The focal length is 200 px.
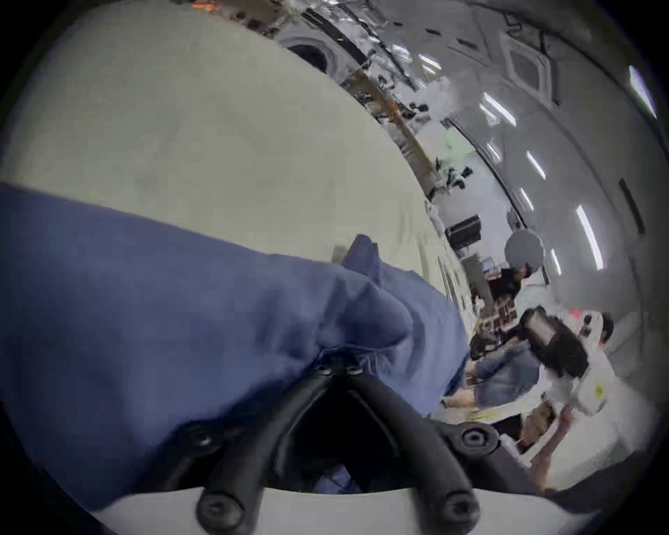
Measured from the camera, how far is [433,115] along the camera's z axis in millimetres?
4723

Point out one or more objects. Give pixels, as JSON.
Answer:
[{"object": "blue short-sleeved shirt", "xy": [180, 308]}]

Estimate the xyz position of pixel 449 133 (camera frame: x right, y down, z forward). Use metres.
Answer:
(3.151, -3.694, 4.032)

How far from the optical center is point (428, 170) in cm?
205.5

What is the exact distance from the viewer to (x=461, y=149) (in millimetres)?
3790

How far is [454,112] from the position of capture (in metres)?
4.468

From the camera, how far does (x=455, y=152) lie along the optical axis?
12.744 feet

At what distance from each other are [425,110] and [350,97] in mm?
4014

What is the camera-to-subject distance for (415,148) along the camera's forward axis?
1.696m

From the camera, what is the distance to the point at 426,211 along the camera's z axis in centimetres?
65.4

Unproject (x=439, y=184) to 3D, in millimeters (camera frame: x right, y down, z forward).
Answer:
(2186, -1747, 3547)

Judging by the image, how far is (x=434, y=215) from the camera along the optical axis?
0.646m
